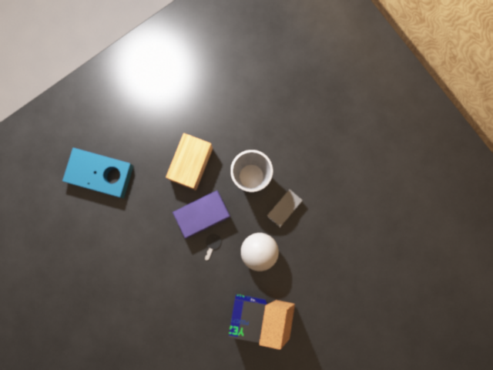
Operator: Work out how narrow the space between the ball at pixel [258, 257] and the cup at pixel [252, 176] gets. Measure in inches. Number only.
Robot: 3.0
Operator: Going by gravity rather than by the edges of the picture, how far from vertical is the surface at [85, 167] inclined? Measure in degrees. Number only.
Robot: 90
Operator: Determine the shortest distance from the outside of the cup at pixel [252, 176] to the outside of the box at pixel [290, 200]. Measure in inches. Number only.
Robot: 1.6
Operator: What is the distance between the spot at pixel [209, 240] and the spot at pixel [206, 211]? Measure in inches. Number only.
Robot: 2.4
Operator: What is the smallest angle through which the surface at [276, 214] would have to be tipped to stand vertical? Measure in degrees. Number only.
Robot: 90
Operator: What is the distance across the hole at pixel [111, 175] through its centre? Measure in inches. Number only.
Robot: 1.3
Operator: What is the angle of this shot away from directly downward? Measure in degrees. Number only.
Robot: 6
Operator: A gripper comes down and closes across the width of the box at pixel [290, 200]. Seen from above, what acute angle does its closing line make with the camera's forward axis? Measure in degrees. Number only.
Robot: 50
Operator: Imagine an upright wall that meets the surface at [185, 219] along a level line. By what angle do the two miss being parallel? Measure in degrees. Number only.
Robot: 90
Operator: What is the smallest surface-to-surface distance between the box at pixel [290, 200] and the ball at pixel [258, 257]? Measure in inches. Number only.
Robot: 1.1
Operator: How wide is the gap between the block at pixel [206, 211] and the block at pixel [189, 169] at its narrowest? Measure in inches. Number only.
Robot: 0.8
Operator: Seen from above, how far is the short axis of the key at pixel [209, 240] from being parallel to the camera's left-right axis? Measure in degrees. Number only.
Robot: 24
